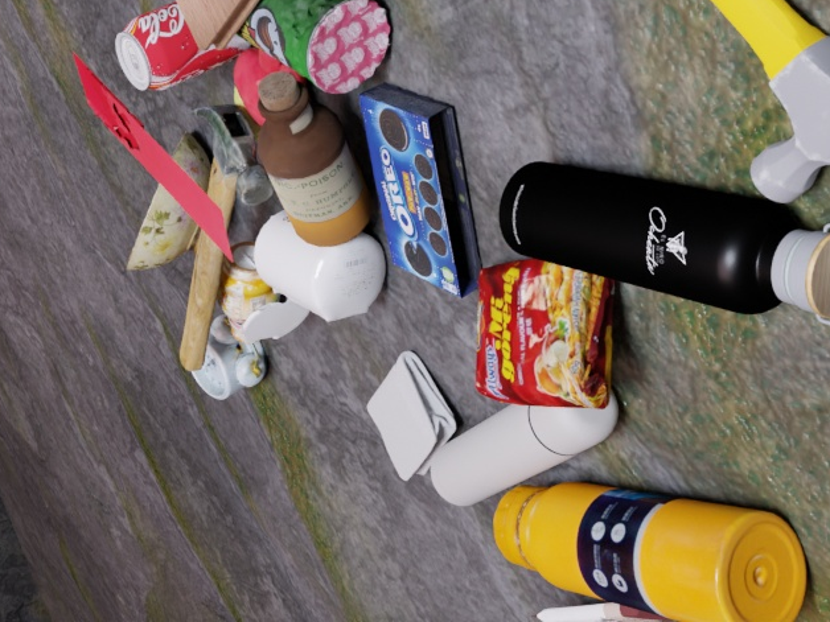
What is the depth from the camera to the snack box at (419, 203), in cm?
89.3
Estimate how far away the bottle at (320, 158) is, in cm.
92.5
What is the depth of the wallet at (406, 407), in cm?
105.0
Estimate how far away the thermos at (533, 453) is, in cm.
90.1
